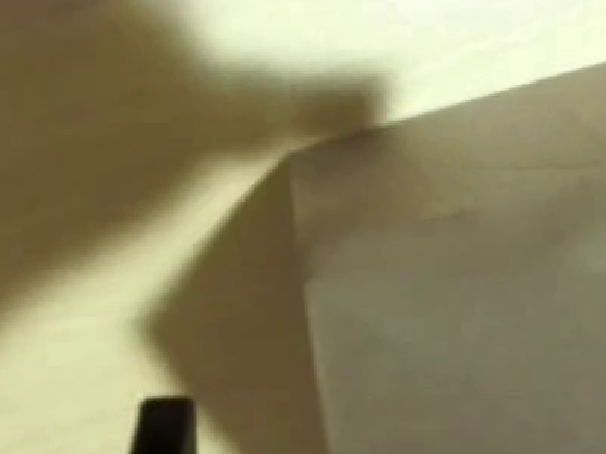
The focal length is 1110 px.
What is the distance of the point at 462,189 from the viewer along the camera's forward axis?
390 mm

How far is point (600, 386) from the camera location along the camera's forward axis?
27.6cm

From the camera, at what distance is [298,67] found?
452 mm

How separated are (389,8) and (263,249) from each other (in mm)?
115

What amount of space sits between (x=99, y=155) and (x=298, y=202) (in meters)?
0.10

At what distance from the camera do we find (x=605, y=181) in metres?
0.37

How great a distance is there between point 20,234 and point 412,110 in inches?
6.82

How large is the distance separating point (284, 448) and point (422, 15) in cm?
21.6

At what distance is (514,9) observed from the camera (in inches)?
17.67

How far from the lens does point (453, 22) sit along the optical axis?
17.66 inches

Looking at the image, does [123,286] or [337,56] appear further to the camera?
[123,286]

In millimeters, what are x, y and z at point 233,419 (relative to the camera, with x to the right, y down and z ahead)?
(-33, 92, 524)

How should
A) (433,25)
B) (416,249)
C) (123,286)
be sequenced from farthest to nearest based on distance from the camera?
(123,286), (433,25), (416,249)

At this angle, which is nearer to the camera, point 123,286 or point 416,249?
point 416,249

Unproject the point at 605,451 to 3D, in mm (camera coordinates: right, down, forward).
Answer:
(70, 52, 256)

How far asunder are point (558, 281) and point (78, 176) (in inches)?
8.85

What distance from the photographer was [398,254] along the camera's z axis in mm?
358

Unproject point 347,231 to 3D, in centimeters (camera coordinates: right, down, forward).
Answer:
(1.5, 0.2, 38.2)

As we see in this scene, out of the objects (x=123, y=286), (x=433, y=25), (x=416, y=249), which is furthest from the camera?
(x=123, y=286)

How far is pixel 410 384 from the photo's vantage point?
294 millimetres

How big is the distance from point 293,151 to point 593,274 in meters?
0.18

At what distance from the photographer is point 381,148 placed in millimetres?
442
